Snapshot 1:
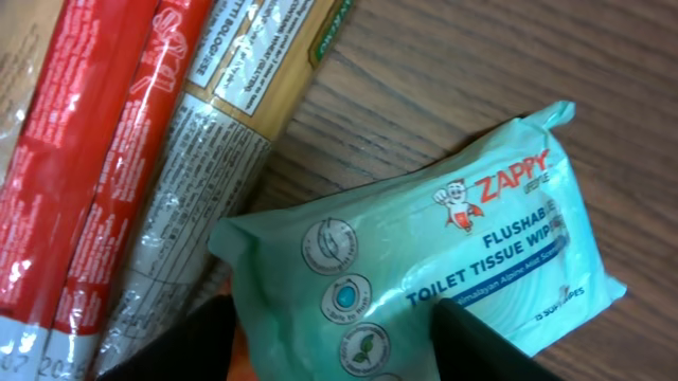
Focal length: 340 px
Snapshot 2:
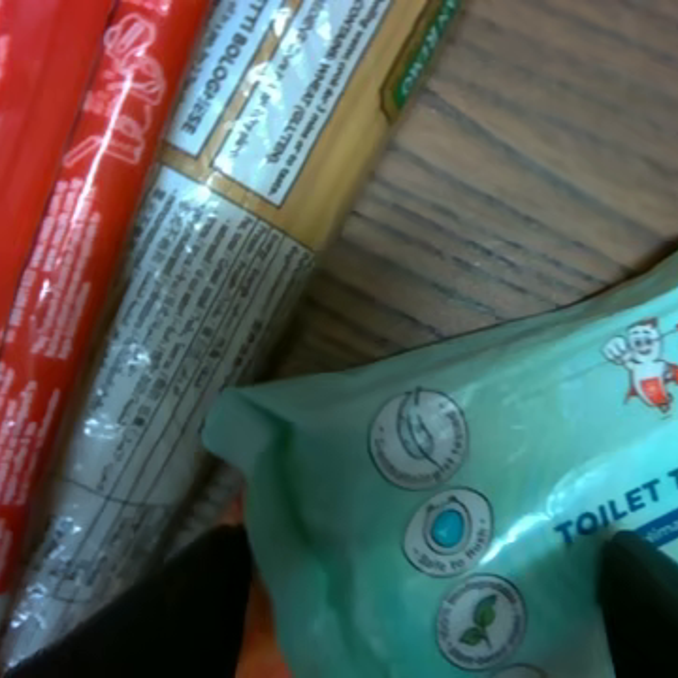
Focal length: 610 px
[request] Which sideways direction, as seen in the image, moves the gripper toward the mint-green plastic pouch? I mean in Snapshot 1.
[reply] right
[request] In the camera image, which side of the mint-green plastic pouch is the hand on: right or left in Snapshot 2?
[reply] left
